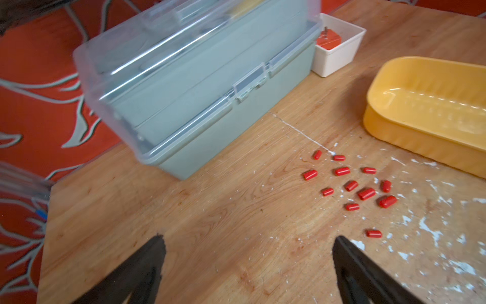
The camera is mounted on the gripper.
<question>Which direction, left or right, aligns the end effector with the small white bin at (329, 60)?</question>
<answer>right</answer>
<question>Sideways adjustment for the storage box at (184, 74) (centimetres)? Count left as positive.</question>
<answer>8.6</answer>
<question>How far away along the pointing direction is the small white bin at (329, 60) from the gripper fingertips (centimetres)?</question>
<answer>36.6</answer>
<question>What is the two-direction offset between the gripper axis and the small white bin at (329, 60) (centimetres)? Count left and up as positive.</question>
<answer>(-19.1, 7.6)</answer>
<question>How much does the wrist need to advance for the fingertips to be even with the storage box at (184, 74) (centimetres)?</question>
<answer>19.5</answer>
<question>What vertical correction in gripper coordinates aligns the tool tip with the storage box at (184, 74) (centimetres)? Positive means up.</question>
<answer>6.5</answer>
